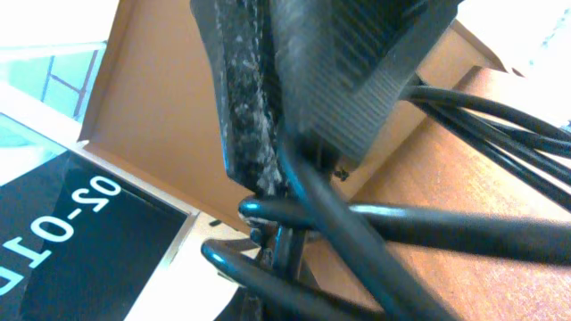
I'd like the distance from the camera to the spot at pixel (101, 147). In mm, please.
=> The spot at pixel (101, 147) sits about 899 mm away.
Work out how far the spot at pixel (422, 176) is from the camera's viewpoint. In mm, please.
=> Roughly 647 mm.
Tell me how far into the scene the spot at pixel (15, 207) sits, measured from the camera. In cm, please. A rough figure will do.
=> It's about 70 cm away.
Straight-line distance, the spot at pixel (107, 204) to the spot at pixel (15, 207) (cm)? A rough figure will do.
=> About 20 cm, straight-line.
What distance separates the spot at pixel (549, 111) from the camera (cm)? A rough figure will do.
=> About 45 cm from the camera.
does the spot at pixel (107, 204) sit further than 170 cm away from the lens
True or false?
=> false
